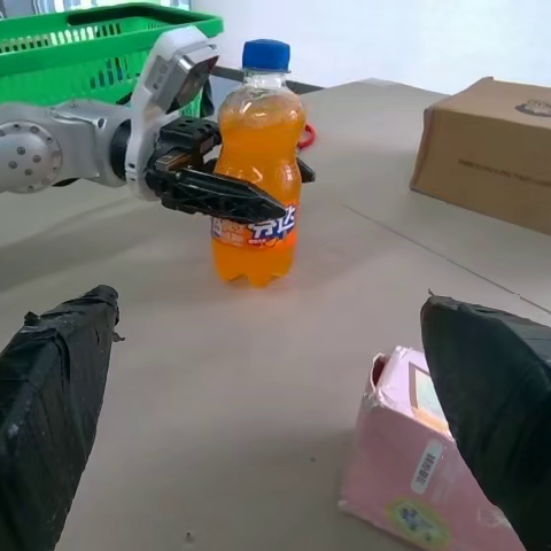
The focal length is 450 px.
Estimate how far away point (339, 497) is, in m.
0.20
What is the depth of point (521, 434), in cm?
6.8
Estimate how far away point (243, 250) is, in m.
0.31
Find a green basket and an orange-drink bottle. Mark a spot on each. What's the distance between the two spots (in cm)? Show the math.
Green basket: pixel (92, 62), depth ≈ 60.4 cm
Orange-drink bottle: pixel (261, 115), depth ≈ 26.8 cm
Offset in the image plane ≈ 27.4 cm
Depth offset = 60.4 - 26.8 = 33.6 cm
Straight-line distance = sqrt(offset in the image plane^2 + depth offset^2) = sqrt(27.4^2 + 33.6^2) = 43.4 cm
